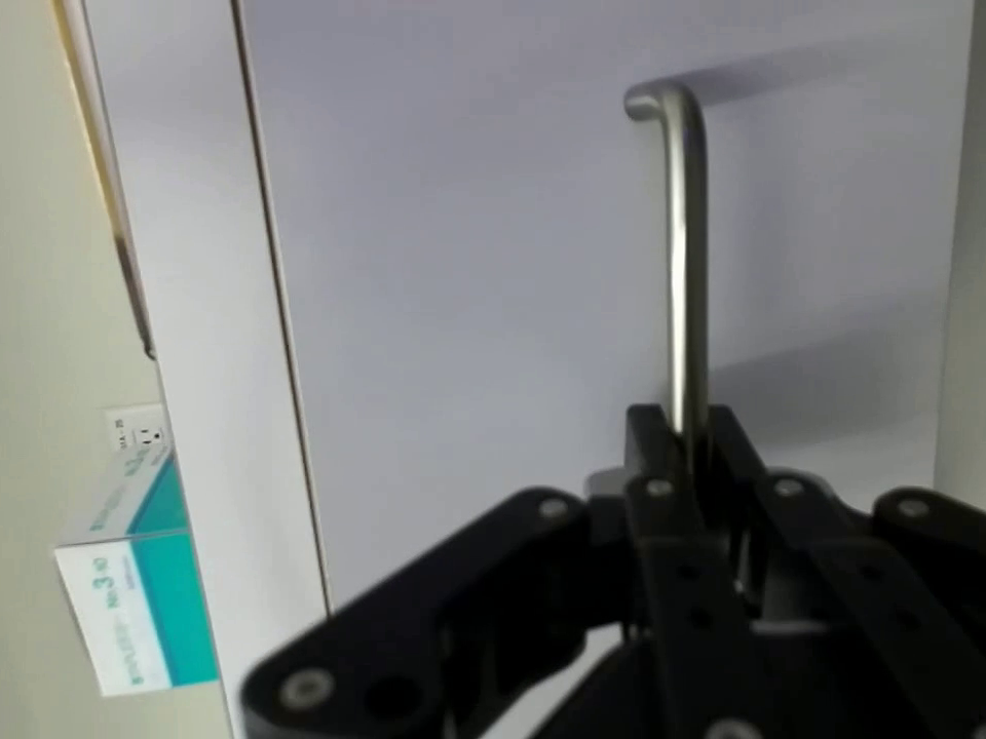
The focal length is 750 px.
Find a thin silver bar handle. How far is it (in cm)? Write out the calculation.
Location: (685, 258)
Edge pixels: (659, 81), (707, 416)
Span in pixels = √((707 − 659)² + (416 − 81)²) = 338 px
Real span ≈ 7.3 cm
Depth = focal length × real span ÷ span in pixels = 750 × 7.3 ÷ 338 = 16.2 cm
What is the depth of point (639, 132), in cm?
17.6
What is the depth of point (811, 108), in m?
0.18
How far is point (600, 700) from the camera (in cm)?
8.5
